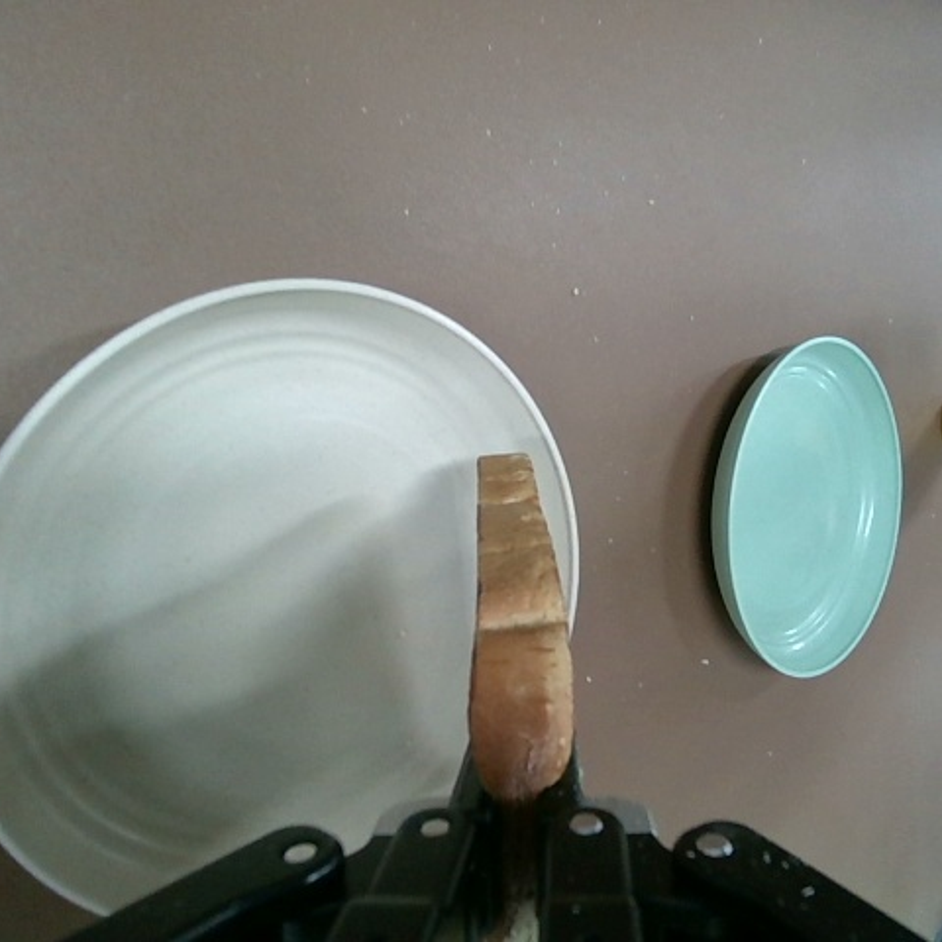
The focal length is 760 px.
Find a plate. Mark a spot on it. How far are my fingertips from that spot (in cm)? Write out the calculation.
Where the fingertips would meet: at (523, 766), depth ~ 16.4 cm
Plate: at (807, 489), depth ~ 47.4 cm
Ahead = object depth - fingertip depth = 47.4 - 16.4 = 31.0 cm
Right of the fingertips ~ 15.7 cm
Down from the fingertips ~ -5.6 cm
Total distance = sqrt(ahead**2 + right**2 + down**2) = sqrt(31.0**2 + 15.7**2 + (-5.6)**2) = 35.2 cm
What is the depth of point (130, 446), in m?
0.211
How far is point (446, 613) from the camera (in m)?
0.278
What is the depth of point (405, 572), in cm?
26.4
